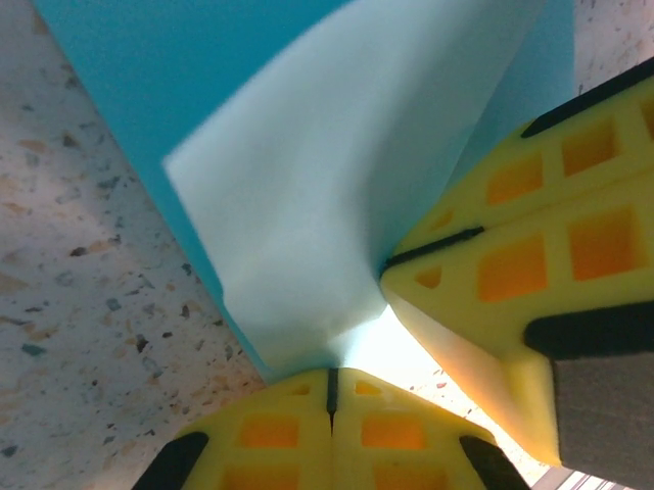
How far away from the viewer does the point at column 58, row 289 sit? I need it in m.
0.060 m

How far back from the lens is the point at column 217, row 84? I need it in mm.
59 mm

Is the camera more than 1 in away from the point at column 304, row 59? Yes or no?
Yes

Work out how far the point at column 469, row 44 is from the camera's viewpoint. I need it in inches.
3.0 in

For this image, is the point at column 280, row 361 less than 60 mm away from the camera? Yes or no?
No

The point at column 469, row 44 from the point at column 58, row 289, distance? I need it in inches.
3.3 in

